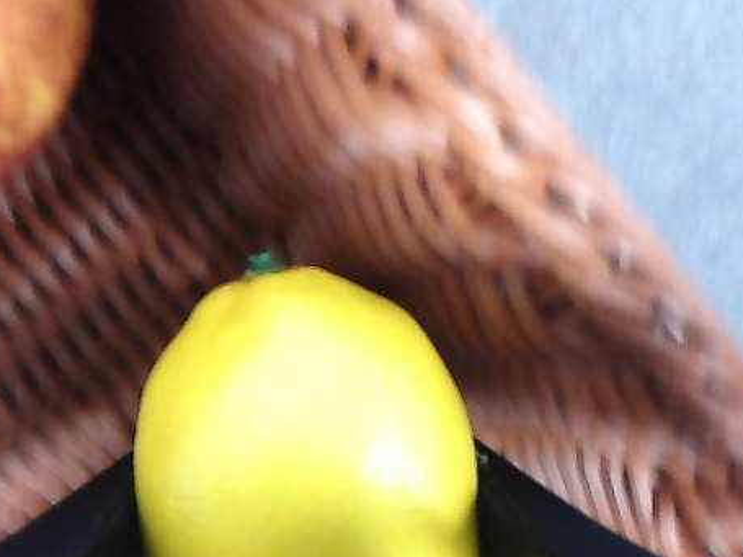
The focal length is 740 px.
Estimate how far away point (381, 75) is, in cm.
9.7
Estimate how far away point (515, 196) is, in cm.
9.7
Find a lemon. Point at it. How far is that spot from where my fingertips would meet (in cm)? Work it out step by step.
Where the fingertips would meet: at (309, 461), depth ≈ 13.3 cm
Lemon: at (306, 453), depth ≈ 9.3 cm
Forward = object depth - fingertip depth = 9.3 - 13.3 = -4.0 cm
Right of the fingertips ≈ 0.0 cm
Down from the fingertips ≈ -0.9 cm
Distance = sqrt(forward^2 + right^2 + down^2) = sqrt((-4.0)^2 + 0.0^2 + (-0.9)^2) = 4.1 cm
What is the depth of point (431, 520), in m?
0.097
